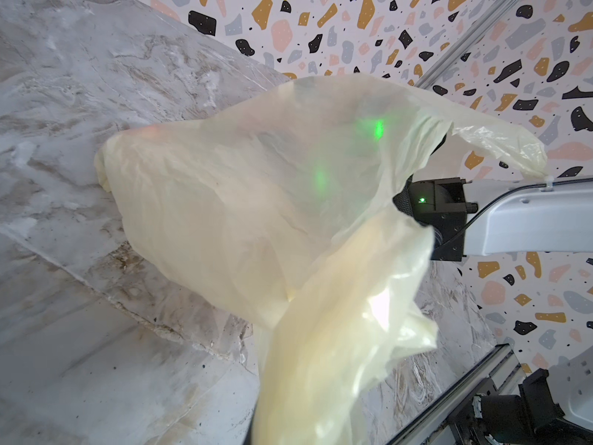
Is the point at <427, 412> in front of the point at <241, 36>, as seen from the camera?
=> yes
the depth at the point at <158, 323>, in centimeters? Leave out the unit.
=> 22.1
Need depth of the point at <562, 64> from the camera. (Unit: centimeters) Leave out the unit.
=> 64.5
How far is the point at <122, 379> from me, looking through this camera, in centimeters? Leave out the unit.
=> 18.8
